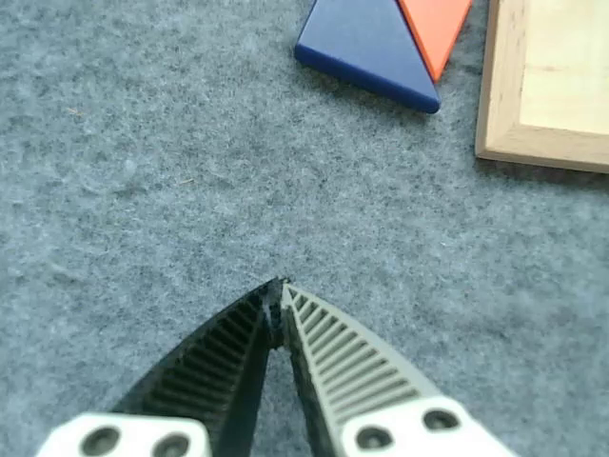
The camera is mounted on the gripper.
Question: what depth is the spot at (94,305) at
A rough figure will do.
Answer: 13 centimetres

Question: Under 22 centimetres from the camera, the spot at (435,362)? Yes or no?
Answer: yes

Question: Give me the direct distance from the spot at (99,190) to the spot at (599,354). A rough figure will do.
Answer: 16 centimetres

